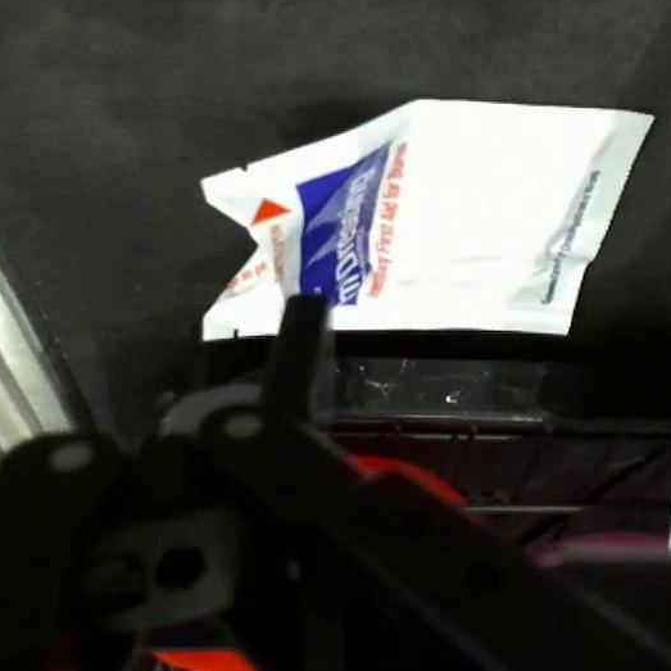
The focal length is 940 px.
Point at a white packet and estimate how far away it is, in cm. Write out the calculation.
Location: (434, 217)
Opposite edges: (237, 221), (613, 214)
Size in the image = sqrt((613 - 237)^2 + (221 - 214)^2) = 376 px
Real size ≈ 12.4 cm
Depth = focal length * real size / size in the image = 940 * 12.4 / 376 = 31.0 cm
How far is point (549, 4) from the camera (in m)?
0.254
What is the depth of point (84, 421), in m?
0.409
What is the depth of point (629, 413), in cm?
35.5
